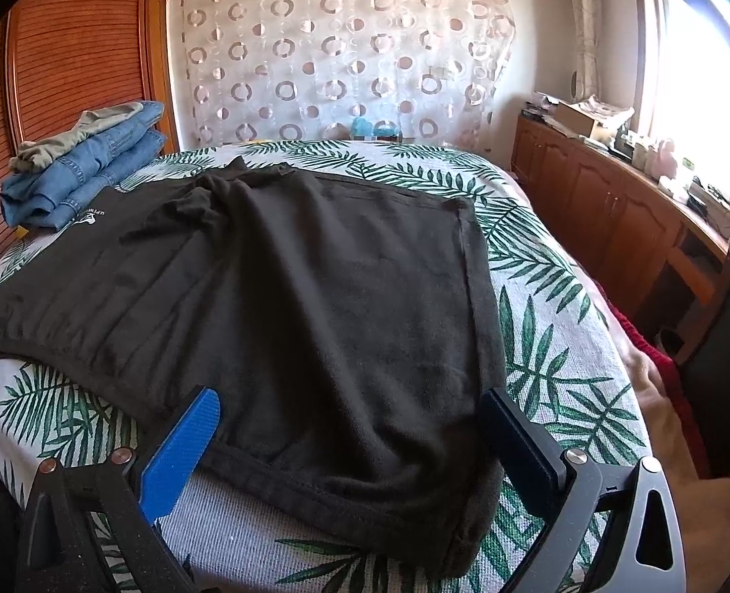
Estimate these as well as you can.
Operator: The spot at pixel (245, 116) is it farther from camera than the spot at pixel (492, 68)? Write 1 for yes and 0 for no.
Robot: 1
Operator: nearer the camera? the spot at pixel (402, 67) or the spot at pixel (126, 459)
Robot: The spot at pixel (126, 459) is nearer the lens.
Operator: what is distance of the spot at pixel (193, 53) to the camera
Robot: That's 1.5 m.
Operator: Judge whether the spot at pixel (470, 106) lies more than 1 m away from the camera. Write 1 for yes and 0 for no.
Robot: 1
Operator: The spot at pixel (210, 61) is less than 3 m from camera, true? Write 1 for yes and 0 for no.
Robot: 1
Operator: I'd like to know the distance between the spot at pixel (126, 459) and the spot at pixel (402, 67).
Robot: My estimate is 2.3 m.
